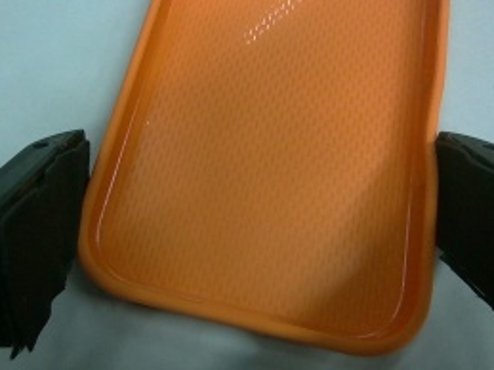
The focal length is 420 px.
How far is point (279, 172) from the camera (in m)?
0.093
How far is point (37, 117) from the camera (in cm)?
10.7
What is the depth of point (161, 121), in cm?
9.7
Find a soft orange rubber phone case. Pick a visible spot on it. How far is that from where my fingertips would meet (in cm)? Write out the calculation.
Where the fingertips would meet: pixel (254, 169), depth ≈ 11.4 cm
Soft orange rubber phone case: pixel (260, 210), depth ≈ 9.1 cm
Forward = object depth - fingertip depth = 9.1 - 11.4 = -2.3 cm
Right of the fingertips ≈ -0.1 cm
Down from the fingertips ≈ 0.8 cm
Straight-line distance = √(forward² + right² + down²) = √((-2.3)² + (-0.1)² + 0.8²) = 2.4 cm
